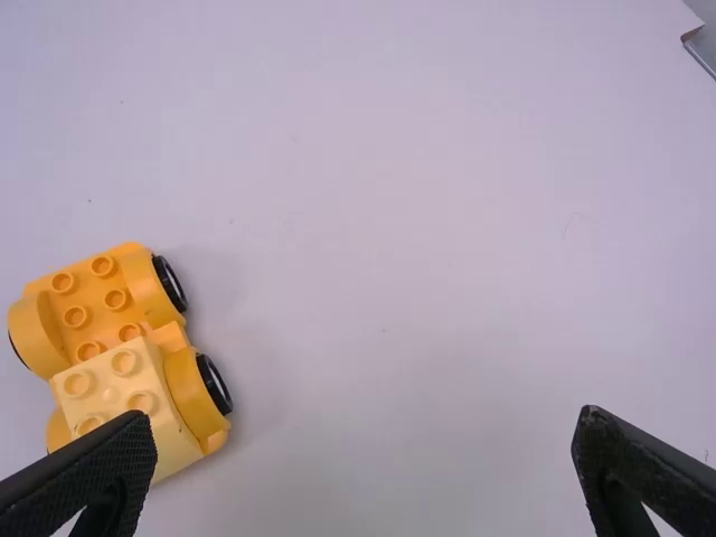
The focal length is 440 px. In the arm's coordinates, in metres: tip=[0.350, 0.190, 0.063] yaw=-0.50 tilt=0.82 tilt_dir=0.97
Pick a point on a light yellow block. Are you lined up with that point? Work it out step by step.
Light yellow block: at (123, 379)
Where the gripper would land, going straight down: (338, 436)
Offset right in the image ≈ -0.077 m
Offset up in the image ≈ 0.018 m
Image right, in the arm's axes = (cos(yaw), sin(yaw)) = (cos(-0.50), sin(-0.50)) = (0.878, -0.479)
Image up, in the arm's axes = (-sin(yaw), cos(yaw)) = (0.479, 0.878)
Move = offset right × image right + offset up × image up = -0.077 × (0.878, -0.479) + 0.018 × (0.479, 0.878) = (-0.059, 0.053) m
New position = tip + move = (0.350, 0.190) + (-0.059, 0.053) = (0.291, 0.243) m
Length of the move = √((-0.059)² + 0.053²) = 0.079 m
Lined up (within 0.02 m)? 0.079 ≥ 0.02, so no
